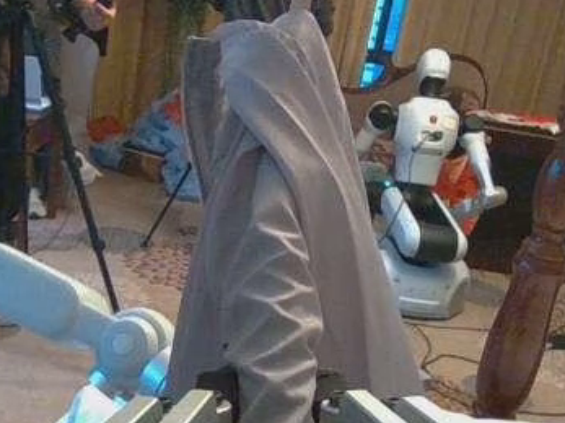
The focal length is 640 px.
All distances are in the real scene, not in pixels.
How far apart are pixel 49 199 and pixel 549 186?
2702mm

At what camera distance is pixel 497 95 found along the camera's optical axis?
531.4 centimetres

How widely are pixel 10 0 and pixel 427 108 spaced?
183.8 cm

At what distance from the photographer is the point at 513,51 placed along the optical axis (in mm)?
5224

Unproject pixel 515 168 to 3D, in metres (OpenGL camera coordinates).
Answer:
(1.222, 0.223, -3.469)

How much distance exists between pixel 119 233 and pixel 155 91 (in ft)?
6.72

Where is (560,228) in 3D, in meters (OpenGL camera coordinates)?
(0.461, -0.030, -1.093)

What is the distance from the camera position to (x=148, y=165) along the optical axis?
4257mm

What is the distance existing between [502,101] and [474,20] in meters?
0.69

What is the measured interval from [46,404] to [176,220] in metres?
1.86

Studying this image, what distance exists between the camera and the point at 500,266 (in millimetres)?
3634

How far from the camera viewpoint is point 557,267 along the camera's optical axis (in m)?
1.11

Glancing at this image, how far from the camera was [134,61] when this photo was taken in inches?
193.30

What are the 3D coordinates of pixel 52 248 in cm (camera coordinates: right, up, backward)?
(-105.9, -17.0, -286.7)

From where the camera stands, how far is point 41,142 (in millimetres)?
2830

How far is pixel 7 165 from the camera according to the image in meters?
1.93

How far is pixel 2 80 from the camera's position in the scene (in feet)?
5.91
